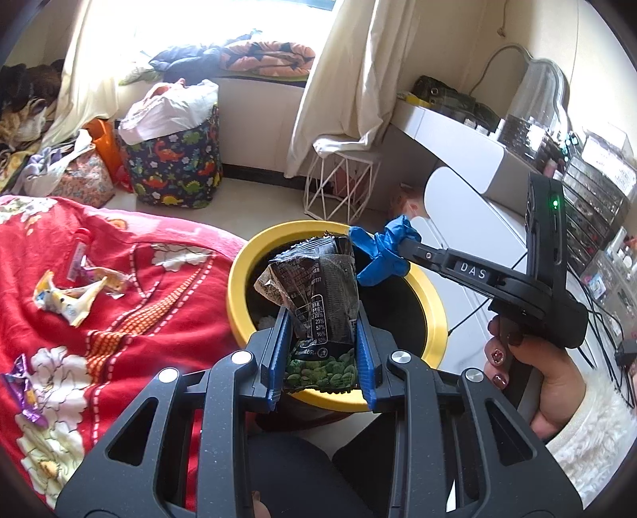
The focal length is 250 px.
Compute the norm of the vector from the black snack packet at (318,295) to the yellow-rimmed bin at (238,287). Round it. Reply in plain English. Straight line: 16 centimeters.
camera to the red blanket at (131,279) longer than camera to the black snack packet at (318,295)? Yes.
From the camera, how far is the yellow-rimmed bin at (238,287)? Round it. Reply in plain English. That's 24 centimeters.
